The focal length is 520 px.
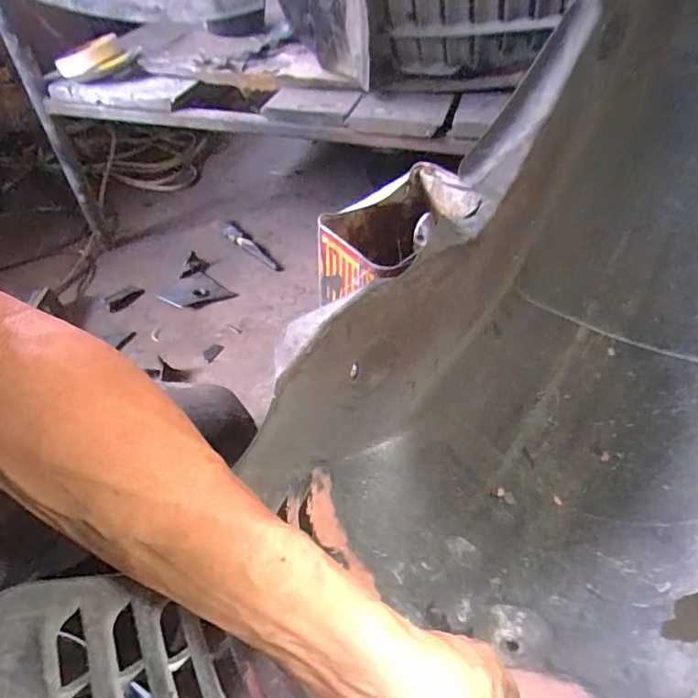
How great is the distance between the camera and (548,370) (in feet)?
2.142

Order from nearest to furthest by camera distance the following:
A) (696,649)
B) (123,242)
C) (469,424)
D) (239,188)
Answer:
(696,649) → (469,424) → (123,242) → (239,188)

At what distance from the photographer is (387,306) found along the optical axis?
0.424m

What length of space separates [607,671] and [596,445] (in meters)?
0.276

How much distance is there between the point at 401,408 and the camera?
0.535m

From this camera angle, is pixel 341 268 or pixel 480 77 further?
pixel 480 77

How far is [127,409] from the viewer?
23.6cm

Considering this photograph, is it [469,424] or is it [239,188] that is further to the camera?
[239,188]

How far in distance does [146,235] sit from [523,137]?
66.6 centimetres

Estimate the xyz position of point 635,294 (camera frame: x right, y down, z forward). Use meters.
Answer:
(0.363, -0.069, 0.664)

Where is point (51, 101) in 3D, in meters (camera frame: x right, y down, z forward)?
(-0.403, -0.336, 0.709)

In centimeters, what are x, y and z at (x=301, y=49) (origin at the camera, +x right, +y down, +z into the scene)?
(-6.9, -44.0, 76.9)

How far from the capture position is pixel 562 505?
0.541 meters

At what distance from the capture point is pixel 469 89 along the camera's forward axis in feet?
2.068

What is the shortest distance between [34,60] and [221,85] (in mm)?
256

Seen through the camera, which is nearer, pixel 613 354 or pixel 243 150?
pixel 613 354

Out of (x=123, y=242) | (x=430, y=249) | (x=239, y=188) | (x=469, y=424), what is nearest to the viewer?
(x=430, y=249)

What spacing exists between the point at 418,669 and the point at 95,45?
815 mm

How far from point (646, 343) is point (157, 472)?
60.7 centimetres

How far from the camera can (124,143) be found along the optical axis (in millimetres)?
1098

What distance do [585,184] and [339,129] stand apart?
30.2 cm

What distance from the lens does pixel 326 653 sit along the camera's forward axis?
0.229 metres

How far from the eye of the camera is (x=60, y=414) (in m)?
0.226
